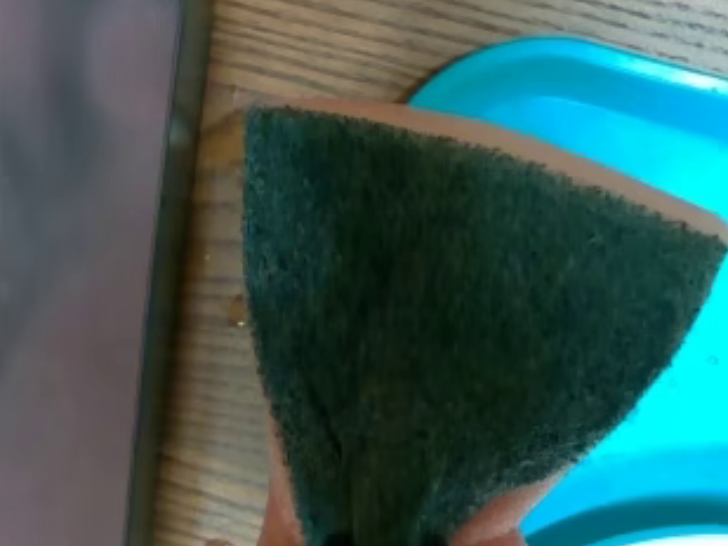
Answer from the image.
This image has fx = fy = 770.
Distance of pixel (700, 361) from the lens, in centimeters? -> About 22.6 centimeters
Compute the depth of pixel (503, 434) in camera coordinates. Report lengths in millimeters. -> About 90 millimeters
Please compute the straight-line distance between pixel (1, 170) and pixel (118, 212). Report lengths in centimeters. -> About 4.0 centimeters
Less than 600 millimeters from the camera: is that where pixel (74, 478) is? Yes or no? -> Yes
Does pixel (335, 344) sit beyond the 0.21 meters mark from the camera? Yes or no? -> No
